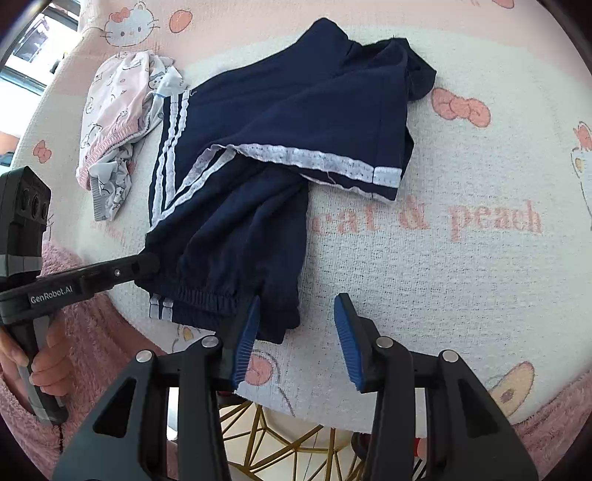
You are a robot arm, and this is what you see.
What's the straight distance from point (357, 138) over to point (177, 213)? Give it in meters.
0.139 m
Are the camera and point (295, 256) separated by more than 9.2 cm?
yes
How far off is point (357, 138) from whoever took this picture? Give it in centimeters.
11.4 cm
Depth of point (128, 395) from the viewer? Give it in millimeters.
51 mm
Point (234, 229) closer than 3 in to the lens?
no
